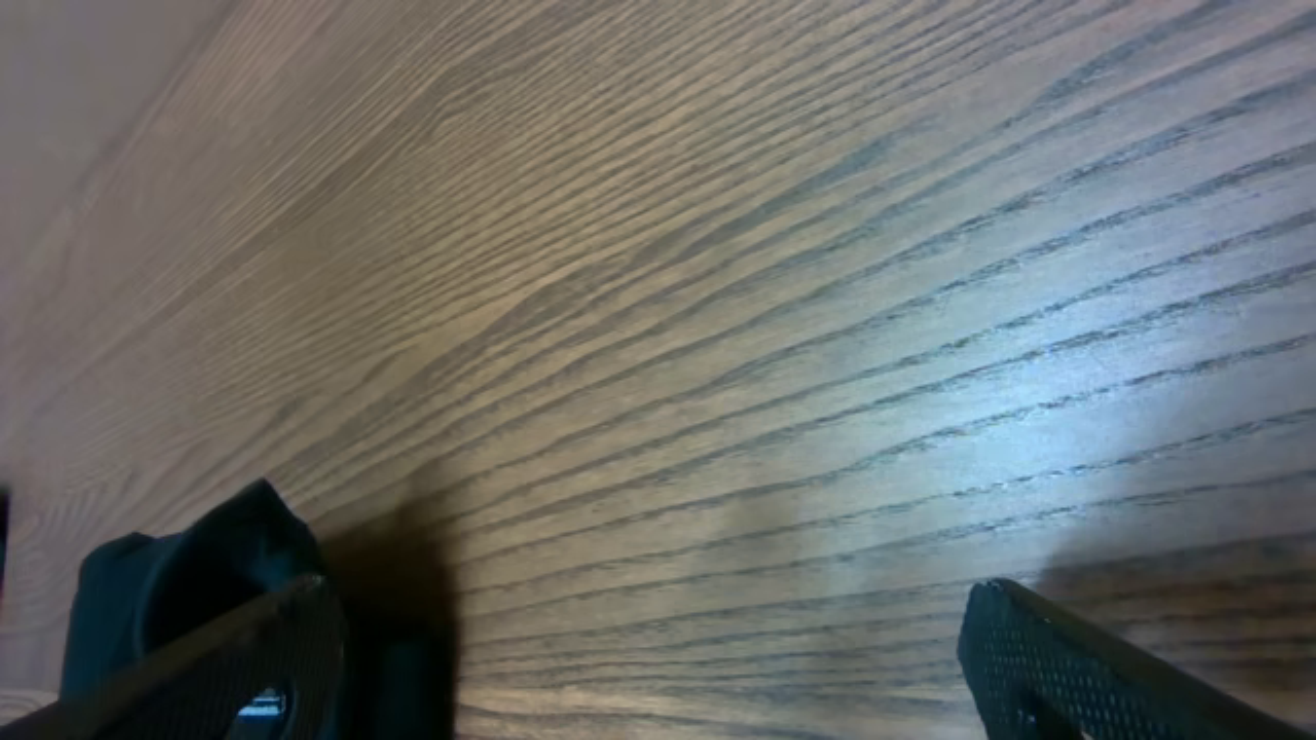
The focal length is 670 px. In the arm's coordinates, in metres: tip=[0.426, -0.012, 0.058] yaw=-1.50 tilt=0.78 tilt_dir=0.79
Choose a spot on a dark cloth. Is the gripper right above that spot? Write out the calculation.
Dark cloth: at (161, 584)
Going straight down, the gripper lands at: (820, 553)
Error right in the image ≈ -0.165 m
Error up in the image ≈ -0.014 m
Image right, in the arm's axes = (cos(yaw), sin(yaw)) = (cos(-1.50), sin(-1.50)) = (0.071, -0.997)
Image up, in the arm's axes = (-sin(yaw), cos(yaw)) = (0.997, 0.071)
Move = error right × image right + error up × image up = -0.165 × (0.071, -0.997) + (-0.014) × (0.997, 0.071) = (-0.026, 0.164) m
New position = tip + move = (0.426, -0.012) + (-0.026, 0.164) = (0.400, 0.152) m
Distance to move = √((-0.026)² + 0.164²) = 0.166 m
Lined up (within 0.02 m)? 0.166 ≥ 0.02, so no
